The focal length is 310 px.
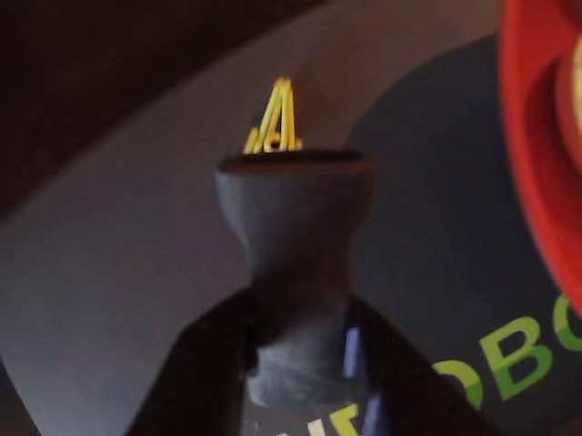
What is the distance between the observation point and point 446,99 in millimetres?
165

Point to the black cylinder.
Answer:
(294, 272)
